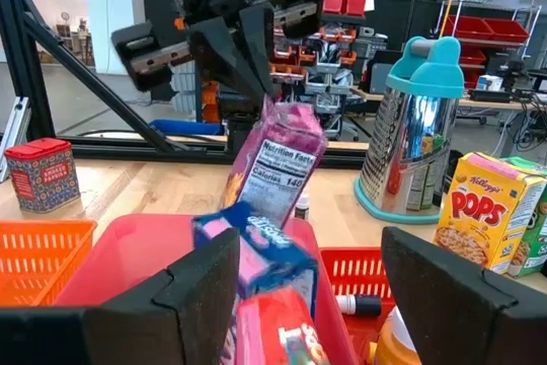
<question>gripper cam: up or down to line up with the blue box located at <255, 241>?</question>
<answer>down</answer>
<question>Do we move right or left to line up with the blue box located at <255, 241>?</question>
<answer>left</answer>
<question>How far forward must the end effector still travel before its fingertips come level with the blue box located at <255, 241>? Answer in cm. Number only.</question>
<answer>3.5</answer>
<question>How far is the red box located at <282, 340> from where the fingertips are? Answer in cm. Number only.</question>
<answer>3.4</answer>
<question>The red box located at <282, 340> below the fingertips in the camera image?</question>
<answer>yes</answer>
